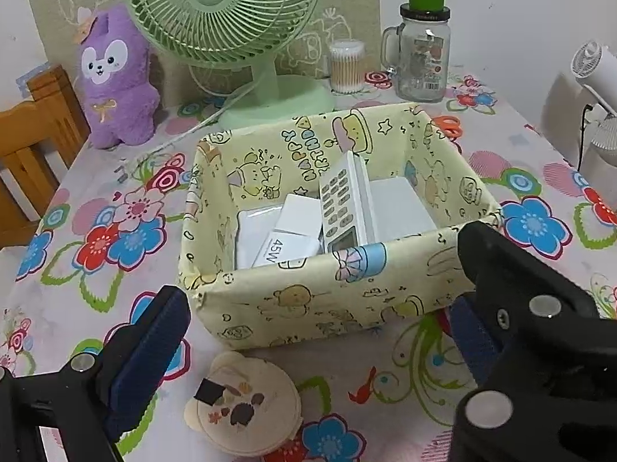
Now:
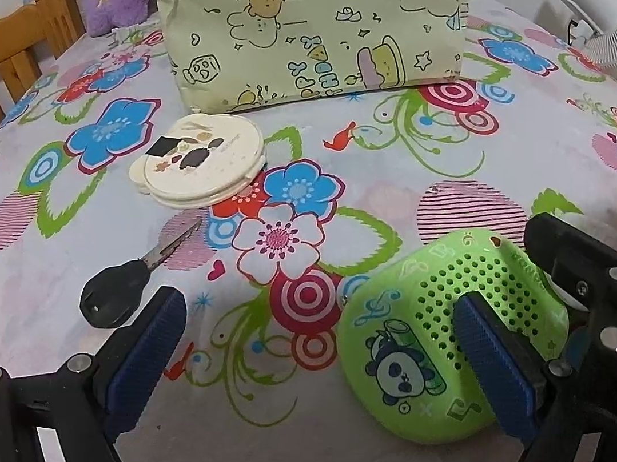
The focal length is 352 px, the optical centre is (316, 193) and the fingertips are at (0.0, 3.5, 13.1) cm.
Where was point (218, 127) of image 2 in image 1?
[256, 377]
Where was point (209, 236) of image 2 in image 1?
out of view
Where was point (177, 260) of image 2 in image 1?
out of view
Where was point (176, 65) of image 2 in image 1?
[210, 330]
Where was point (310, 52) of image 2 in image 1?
[337, 317]
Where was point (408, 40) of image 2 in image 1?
[431, 293]
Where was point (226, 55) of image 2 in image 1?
[258, 325]
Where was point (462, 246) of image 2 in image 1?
out of view
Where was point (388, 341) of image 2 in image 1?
out of view
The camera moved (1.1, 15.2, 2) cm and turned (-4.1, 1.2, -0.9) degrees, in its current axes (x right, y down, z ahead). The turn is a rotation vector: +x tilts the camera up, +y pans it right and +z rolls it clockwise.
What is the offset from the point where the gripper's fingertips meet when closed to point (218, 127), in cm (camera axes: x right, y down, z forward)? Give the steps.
Same point in image 1: (256, 377)
Lens distortion: too large to triangulate
Depth by eye ≈ 20.6 cm
Right of the camera ≈ -6.0 cm
Down from the camera ≈ -4.1 cm
Offset = (right, down, depth) - fingertips = (-6.0, -4.1, 20.6) - (0.0, 3.5, 13.1) = (-6.0, -7.6, 7.5) cm
Between the fingers? no
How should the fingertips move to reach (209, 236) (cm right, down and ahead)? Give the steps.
Same point in image 1: out of view, so can't triangulate
Depth by eye ≈ 16.0 cm
Right of the camera ≈ -5.1 cm
Down from the camera ≈ 2.0 cm
Offset = (right, down, depth) - fingertips = (-5.1, 2.0, 16.0) - (0.0, 3.5, 13.1) = (-5.1, -1.5, 2.9) cm
Between the fingers? no
